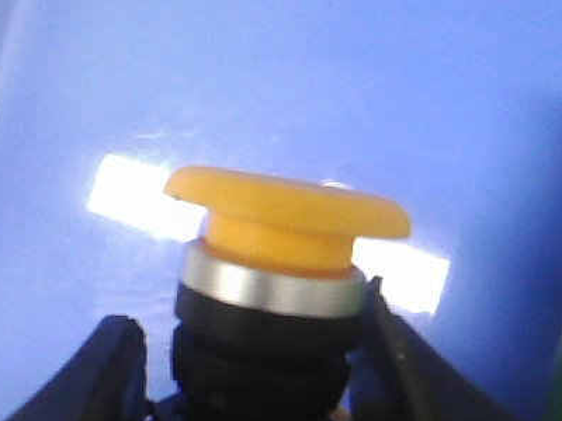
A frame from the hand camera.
The spot at pixel (x=343, y=127) appears at a camera distance of 8.2 inches.
The camera's distance to the spot at pixel (x=519, y=110) comes out to 8.1 inches.
The segment joining the spot at pixel (x=519, y=110) and the spot at pixel (x=349, y=62) has a length of 2.0 inches.
The estimated distance from the spot at pixel (x=253, y=103) to the spot at pixel (x=543, y=379) is 4.6 inches.
